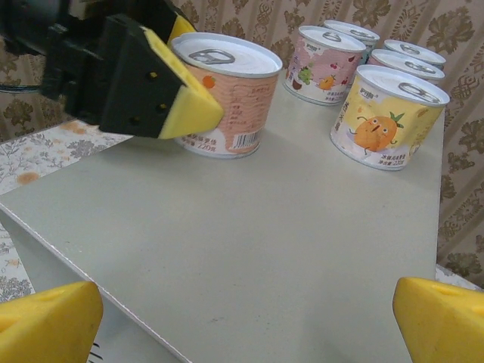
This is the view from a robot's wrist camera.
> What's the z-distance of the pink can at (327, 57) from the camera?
29.7 cm
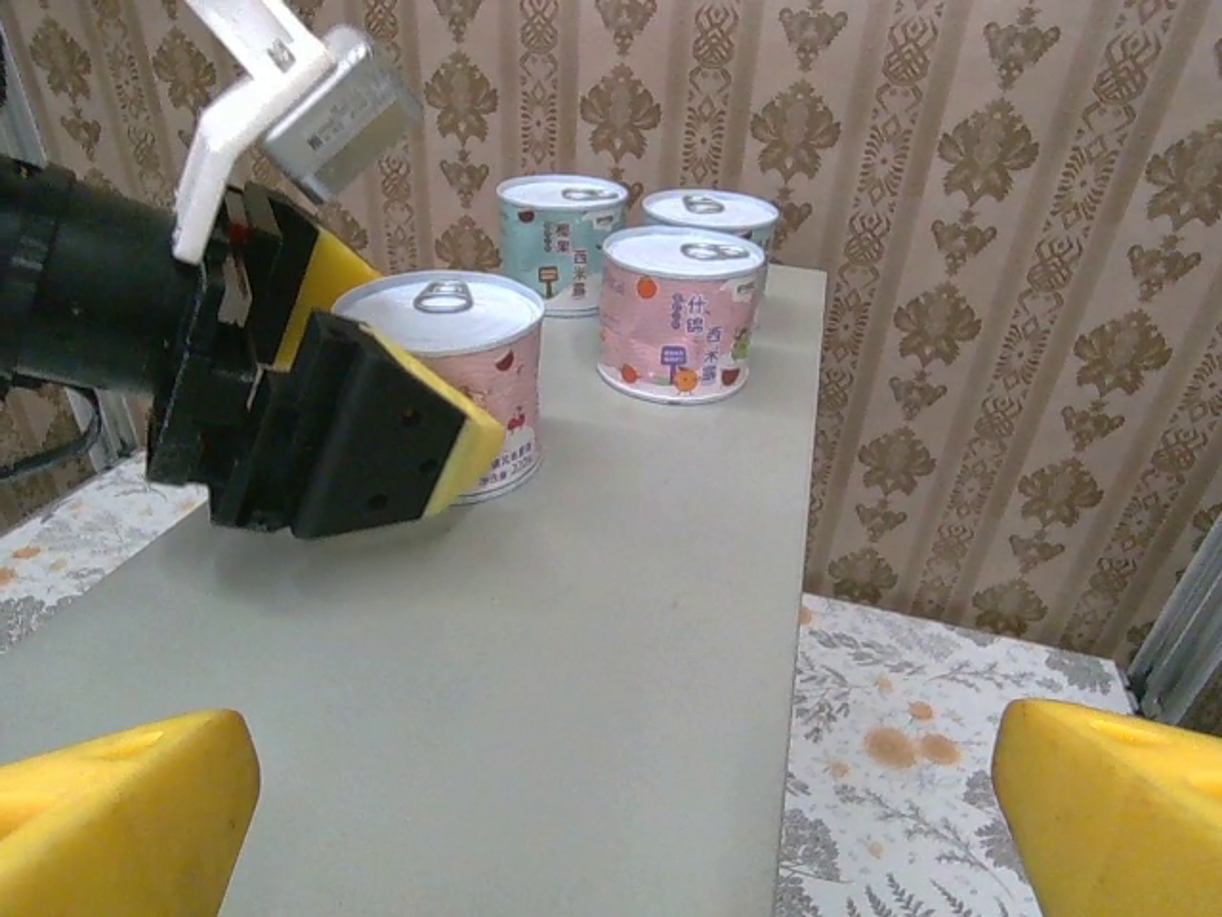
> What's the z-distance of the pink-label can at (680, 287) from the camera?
31.8 cm
